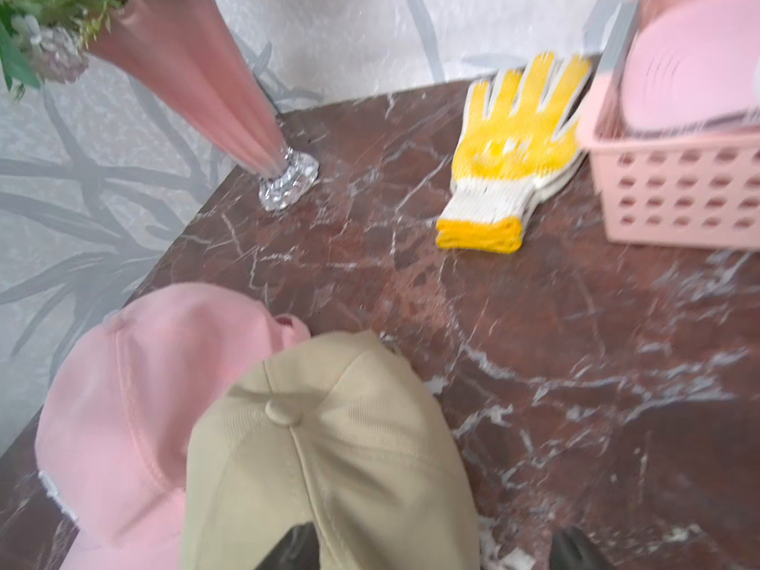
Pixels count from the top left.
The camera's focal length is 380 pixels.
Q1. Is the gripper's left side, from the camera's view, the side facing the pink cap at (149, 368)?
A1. Yes

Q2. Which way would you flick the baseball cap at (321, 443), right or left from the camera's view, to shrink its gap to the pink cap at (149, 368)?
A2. Left

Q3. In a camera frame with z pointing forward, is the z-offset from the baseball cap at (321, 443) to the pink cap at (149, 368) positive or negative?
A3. Positive

